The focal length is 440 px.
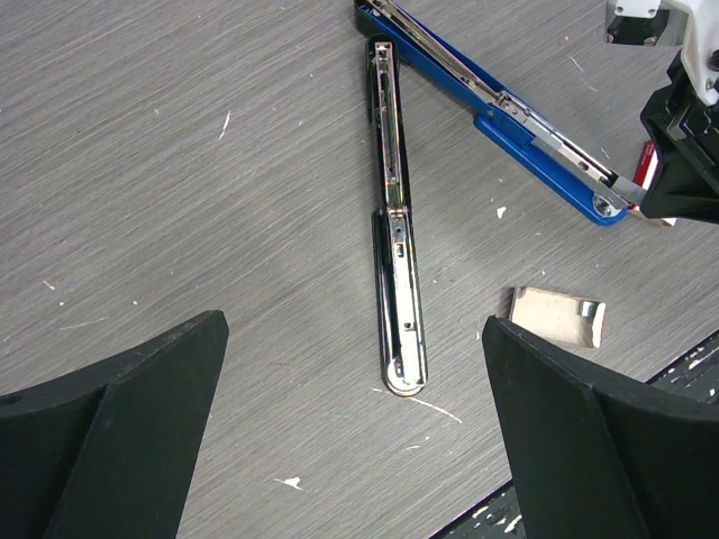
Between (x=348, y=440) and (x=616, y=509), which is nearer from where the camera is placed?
(x=616, y=509)

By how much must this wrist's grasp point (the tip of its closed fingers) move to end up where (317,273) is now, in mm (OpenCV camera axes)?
(-32, -15, 210)

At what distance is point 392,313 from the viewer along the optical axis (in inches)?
13.38

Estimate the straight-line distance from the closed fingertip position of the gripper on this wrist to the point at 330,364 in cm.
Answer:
21.5

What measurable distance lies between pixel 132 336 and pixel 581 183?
0.390 meters

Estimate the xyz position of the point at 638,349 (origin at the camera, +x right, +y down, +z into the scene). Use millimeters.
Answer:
(242, 68, 378)

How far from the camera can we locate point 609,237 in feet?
1.252

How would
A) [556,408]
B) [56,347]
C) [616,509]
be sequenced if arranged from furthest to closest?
1. [56,347]
2. [556,408]
3. [616,509]

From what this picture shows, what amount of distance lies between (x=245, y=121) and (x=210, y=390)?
0.920 feet

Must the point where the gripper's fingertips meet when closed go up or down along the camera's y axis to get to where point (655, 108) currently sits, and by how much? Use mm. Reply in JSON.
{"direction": "up", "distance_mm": 110}

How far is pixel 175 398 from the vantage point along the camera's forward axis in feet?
0.360

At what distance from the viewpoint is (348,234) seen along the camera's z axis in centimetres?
36.3

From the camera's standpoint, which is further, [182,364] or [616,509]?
[182,364]

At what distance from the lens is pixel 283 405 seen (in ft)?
1.150

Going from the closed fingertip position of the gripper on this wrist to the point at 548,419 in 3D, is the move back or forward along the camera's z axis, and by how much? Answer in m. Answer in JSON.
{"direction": "back", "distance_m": 0.051}

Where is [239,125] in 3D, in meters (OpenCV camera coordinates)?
(-0.098, -0.120, 0.361)

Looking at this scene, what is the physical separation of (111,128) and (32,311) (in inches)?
6.19

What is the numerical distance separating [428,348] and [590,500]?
28.3 centimetres

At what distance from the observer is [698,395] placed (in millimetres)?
379

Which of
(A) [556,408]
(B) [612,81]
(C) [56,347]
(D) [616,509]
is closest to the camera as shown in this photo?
(D) [616,509]

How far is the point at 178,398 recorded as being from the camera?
11.0 centimetres

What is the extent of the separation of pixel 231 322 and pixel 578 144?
333 mm

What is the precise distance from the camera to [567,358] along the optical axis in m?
0.102

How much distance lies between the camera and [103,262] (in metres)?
0.346

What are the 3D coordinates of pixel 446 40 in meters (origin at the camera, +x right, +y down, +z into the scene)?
(0.076, -0.200, 0.380)

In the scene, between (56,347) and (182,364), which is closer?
(182,364)

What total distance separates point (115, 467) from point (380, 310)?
28.1 centimetres
